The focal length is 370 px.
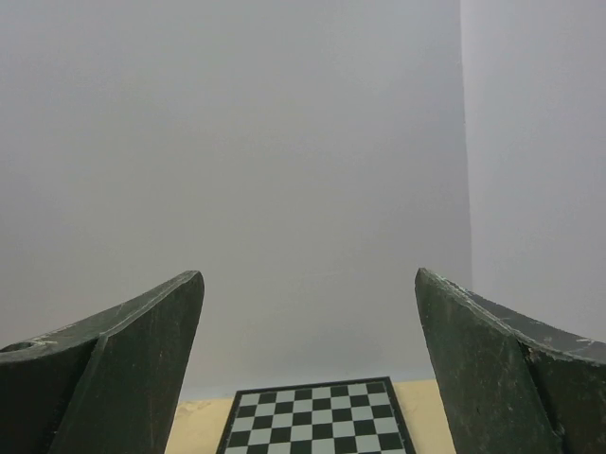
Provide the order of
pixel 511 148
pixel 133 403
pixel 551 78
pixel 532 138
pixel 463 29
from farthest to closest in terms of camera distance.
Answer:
1. pixel 463 29
2. pixel 511 148
3. pixel 532 138
4. pixel 551 78
5. pixel 133 403

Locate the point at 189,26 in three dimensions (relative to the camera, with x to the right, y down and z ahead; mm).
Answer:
(-218, -373, 667)

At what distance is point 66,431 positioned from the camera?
0.070 m

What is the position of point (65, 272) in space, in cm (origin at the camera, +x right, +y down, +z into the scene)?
(-51.2, 8.4, 77.1)

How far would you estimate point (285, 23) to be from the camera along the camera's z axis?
661 mm

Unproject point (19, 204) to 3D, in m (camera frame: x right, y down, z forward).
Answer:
(-0.589, -0.057, 0.745)

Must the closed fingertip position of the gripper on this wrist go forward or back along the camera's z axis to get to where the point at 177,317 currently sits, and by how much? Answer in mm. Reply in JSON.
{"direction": "back", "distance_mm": 25}

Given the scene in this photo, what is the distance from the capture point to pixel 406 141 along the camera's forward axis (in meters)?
0.700

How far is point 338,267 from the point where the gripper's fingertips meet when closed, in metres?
0.609

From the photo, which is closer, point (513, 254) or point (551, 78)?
point (551, 78)

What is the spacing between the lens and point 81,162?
72.3 cm

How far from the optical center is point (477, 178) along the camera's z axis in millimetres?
683

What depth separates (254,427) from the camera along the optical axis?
2.129 ft

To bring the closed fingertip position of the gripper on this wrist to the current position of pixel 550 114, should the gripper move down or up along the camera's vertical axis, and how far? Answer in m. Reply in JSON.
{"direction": "up", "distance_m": 0.166}

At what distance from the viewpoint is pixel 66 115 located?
2.318 ft

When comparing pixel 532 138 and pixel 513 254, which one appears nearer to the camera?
pixel 532 138

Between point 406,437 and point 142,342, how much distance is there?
600 millimetres

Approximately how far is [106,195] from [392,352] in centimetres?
66.6

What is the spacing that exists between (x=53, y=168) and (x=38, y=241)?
0.518 feet

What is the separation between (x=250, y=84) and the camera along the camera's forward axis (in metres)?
0.686

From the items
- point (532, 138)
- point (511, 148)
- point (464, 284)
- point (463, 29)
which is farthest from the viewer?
point (464, 284)

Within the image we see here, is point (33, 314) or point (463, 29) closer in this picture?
point (463, 29)

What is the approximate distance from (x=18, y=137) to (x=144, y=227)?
29.5 centimetres

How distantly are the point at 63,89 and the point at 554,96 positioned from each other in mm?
812

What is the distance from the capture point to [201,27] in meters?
0.667

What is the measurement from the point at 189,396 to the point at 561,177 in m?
0.782

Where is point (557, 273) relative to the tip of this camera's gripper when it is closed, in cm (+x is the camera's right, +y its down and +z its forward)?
(31.4, 3.4, 31.7)
